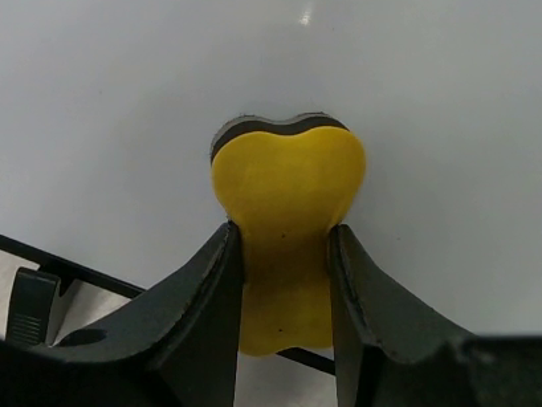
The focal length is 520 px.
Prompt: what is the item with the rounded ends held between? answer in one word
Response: fingers

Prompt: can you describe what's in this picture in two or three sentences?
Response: a dark gripper is holding a yellow, bone-shaped eraser or sponge with a dark layer underneath. behind it is a smooth, pale surface, with a thin black strip running along the lower part of the view.

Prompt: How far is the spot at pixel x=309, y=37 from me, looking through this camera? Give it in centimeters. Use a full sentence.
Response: Seen from the camera, the spot at pixel x=309, y=37 lies at a depth of 14.0 cm.

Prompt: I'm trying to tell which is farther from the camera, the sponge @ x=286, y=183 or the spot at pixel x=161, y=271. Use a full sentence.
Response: Between the sponge @ x=286, y=183 and the spot at pixel x=161, y=271, the greater distance from the camera belongs to the spot at pixel x=161, y=271.

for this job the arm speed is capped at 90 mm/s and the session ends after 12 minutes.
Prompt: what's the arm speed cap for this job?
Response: 90 mm/s

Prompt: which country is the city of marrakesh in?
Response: morocco

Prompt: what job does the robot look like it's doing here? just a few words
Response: wiping a white surface

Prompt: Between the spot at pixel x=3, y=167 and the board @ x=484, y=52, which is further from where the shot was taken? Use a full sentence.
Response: Between the spot at pixel x=3, y=167 and the board @ x=484, y=52, the one that lies farther from the camera is the spot at pixel x=3, y=167.

